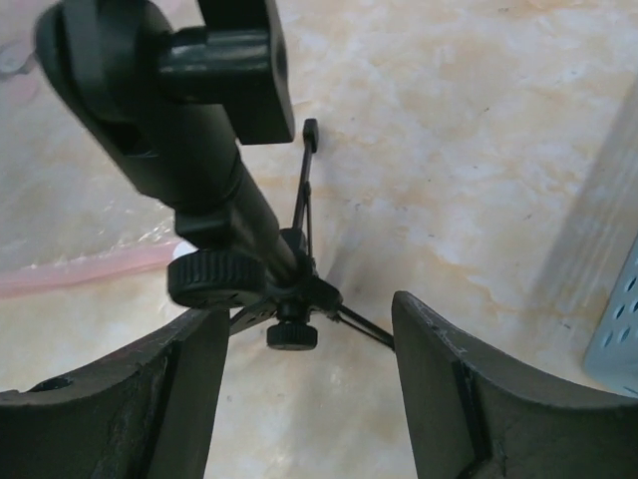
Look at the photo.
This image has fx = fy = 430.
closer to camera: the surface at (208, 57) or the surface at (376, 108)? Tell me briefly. I'd say the surface at (208, 57).
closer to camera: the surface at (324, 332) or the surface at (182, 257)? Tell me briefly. I'd say the surface at (182, 257).
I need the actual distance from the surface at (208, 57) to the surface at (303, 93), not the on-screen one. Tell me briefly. About 23.7 centimetres apart.
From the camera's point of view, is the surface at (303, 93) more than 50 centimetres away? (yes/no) no
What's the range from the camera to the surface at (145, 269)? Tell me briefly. Its depth is about 26.4 centimetres.
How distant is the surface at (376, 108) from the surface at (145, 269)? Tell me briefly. Approximately 17.7 centimetres.
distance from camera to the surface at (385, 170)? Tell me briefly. Looks like 26.3 centimetres.
